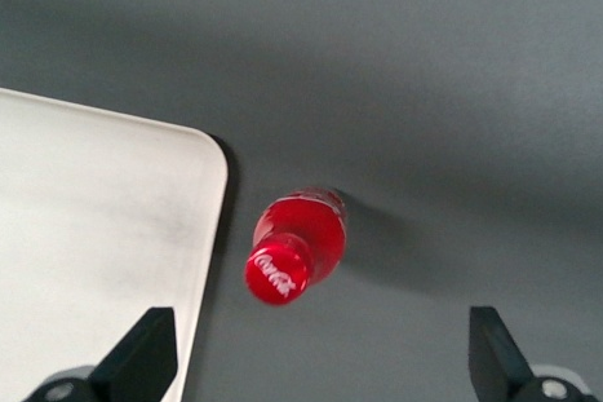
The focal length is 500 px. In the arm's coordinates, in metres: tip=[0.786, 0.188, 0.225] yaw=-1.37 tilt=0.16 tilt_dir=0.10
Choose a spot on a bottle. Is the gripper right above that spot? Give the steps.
Bottle: at (300, 246)
Spot straight below the gripper: (326, 259)
Gap right in the image ~ -0.010 m
Gap up in the image ~ 0.012 m
Image right, in the arm's axes = (cos(yaw), sin(yaw)) = (cos(-1.37), sin(-1.37)) = (0.199, -0.980)
Image up, in the arm's axes = (-sin(yaw), cos(yaw)) = (0.980, 0.199)
Move = gap right * image right + gap up * image up = -0.010 * (0.199, -0.980) + 0.012 * (0.980, 0.199) = (0.010, 0.012) m
Target = tip + move = (0.786, 0.188) + (0.010, 0.012) = (0.796, 0.200) m
Length of the move = sqrt(0.010**2 + 0.012**2) = 0.016 m
Lined up (within 0.02 m)? 0.016 < 0.02, so yes
